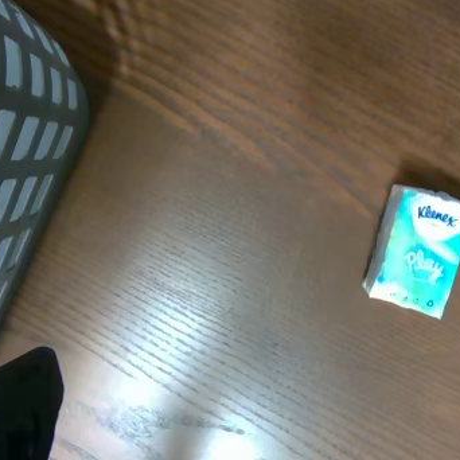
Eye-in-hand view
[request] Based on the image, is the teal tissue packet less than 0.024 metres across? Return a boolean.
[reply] false
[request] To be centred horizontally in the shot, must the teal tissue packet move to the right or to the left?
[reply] left
